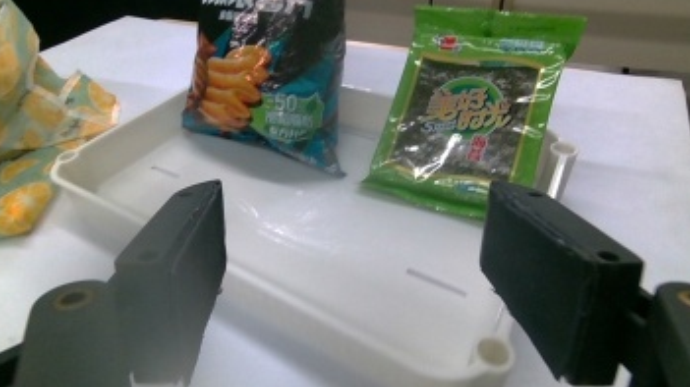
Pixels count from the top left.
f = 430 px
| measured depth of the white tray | 25.4 cm. |
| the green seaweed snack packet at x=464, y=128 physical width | 10.3 cm. |
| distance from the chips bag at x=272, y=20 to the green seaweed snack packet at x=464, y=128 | 15.2 cm. |
